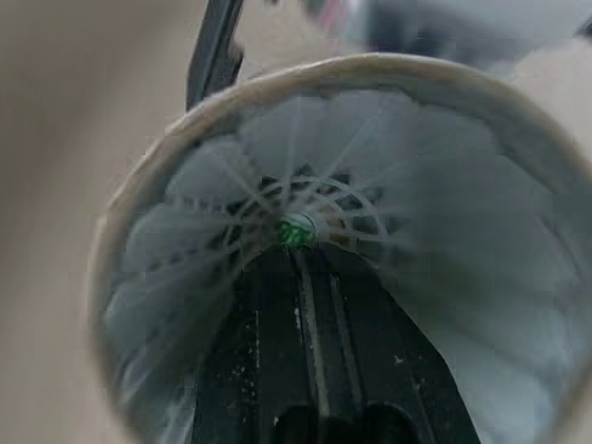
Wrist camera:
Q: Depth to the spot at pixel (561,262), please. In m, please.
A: Looks like 0.078 metres.
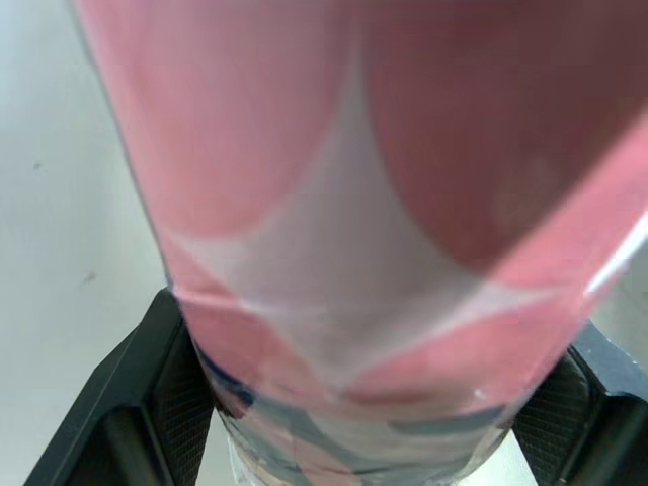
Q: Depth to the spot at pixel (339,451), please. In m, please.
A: Looks like 0.061 metres.
